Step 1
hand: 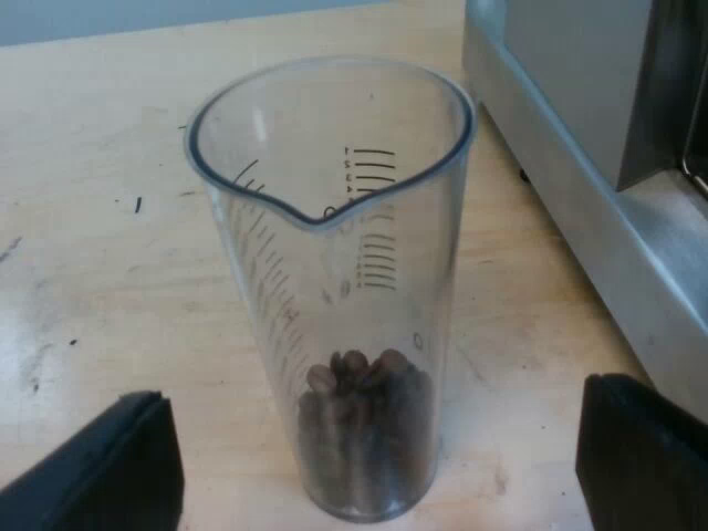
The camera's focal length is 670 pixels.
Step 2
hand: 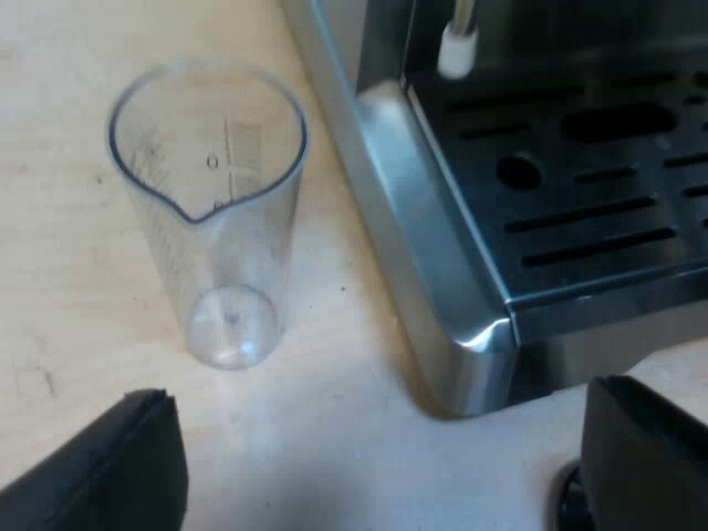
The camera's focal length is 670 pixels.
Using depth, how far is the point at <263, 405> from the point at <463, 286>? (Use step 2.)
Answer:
9.2 cm
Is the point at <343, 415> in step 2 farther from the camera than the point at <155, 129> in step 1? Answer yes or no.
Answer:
no
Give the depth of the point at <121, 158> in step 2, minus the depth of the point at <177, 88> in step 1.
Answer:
-20.5 cm
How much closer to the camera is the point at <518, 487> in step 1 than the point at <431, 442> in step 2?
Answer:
7.1 cm
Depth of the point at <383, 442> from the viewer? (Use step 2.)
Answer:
26.0 cm
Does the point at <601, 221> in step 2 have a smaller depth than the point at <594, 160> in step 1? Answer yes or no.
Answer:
no
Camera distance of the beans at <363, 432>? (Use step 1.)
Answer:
15.6 cm
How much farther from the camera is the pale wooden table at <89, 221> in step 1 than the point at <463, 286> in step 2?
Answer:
5.9 cm
